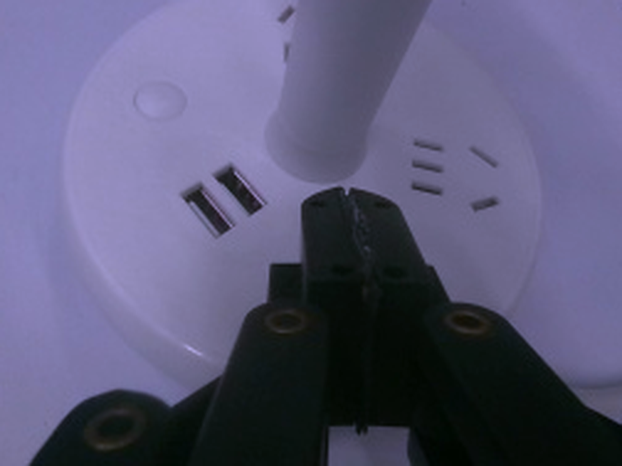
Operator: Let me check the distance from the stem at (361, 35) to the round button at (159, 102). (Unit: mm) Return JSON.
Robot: {"estimate_mm": 66}
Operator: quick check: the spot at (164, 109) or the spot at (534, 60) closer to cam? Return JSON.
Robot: {"estimate": "spot at (164, 109)"}
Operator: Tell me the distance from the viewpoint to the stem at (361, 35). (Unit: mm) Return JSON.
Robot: {"estimate_mm": 76}
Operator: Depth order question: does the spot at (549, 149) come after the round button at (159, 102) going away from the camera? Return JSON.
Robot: {"estimate": true}
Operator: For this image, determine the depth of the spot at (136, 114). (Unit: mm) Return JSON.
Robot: {"estimate_mm": 122}
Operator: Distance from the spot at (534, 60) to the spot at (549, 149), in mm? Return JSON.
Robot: {"estimate_mm": 41}
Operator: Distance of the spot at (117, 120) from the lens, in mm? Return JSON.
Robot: {"estimate_mm": 121}
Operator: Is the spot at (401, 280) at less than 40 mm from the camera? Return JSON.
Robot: {"estimate": false}
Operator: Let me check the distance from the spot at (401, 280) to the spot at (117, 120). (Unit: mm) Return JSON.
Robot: {"estimate_mm": 79}
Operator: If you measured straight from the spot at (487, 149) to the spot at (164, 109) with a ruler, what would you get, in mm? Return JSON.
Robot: {"estimate_mm": 80}
